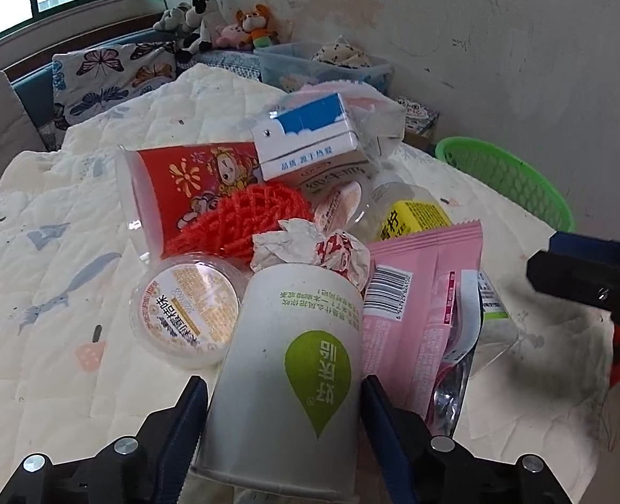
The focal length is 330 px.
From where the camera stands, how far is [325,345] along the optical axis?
0.337ft

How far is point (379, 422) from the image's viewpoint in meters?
0.089

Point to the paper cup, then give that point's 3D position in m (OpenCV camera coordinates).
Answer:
[288, 384], at (-0.006, 0.038, 0.090)

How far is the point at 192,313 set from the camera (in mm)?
143

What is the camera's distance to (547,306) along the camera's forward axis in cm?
23.3

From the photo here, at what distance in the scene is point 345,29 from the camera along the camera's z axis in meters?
1.064

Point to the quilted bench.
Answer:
[15, 283]

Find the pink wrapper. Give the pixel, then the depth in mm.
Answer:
(420, 310), 149 mm

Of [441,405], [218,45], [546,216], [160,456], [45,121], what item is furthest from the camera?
[218,45]

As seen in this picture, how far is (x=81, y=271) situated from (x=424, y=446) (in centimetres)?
25.6

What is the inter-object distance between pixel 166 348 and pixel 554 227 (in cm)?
59.9

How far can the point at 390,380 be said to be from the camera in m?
0.130

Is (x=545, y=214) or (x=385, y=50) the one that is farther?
(x=385, y=50)

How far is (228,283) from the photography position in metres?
0.149

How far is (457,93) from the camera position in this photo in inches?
37.96

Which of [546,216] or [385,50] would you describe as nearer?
[546,216]

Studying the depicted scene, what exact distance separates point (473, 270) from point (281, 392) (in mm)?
111

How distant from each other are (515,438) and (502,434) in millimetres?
11

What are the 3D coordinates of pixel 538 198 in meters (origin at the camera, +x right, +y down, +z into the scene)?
(0.434, -0.118, 0.511)

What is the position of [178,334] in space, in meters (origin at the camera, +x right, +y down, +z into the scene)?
(-0.061, 0.037, 0.140)
